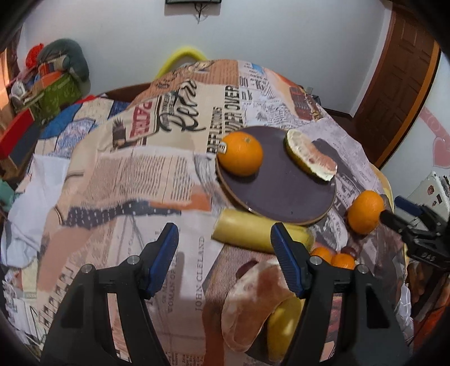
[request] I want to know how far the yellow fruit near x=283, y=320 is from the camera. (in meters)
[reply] 0.107 m
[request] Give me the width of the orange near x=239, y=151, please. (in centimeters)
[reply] 6.0 cm
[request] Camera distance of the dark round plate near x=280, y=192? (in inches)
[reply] 9.2 in
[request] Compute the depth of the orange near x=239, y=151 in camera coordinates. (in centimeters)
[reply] 21.0 cm
